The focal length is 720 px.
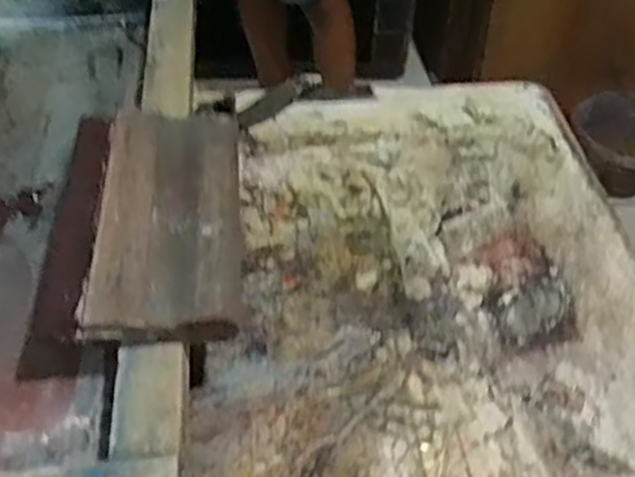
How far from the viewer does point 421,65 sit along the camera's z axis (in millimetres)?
2074

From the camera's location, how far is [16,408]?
430 millimetres

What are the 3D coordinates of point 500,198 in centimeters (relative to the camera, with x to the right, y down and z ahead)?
(15.6, -3.4, 61.6)

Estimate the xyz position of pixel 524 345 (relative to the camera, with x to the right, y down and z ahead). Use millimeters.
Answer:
(147, 76, 514)

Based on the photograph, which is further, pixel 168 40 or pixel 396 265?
pixel 168 40

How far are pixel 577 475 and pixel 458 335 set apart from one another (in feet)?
0.395

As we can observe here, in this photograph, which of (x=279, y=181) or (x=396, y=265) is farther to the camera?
(x=279, y=181)

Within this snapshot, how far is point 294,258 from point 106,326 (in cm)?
19.1

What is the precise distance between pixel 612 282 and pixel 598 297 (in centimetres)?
2.0

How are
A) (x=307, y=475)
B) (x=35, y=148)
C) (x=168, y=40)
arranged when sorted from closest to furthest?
(x=307, y=475) < (x=35, y=148) < (x=168, y=40)

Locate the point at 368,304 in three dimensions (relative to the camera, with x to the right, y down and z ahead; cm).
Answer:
(3.7, 4.8, 53.1)

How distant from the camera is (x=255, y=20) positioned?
148.8 centimetres

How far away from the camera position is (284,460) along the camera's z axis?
0.445 meters

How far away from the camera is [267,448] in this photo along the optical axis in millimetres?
450

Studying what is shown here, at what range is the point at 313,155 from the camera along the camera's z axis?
25.45 inches

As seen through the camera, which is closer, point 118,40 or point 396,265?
point 396,265

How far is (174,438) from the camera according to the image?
38.2 cm

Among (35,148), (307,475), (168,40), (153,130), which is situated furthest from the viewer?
(168,40)

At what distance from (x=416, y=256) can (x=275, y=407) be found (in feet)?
0.567

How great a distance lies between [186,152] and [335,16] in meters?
1.001

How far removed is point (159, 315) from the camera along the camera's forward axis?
40.8 cm

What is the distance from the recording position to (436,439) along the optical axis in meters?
0.460

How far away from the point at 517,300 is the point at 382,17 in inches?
57.78
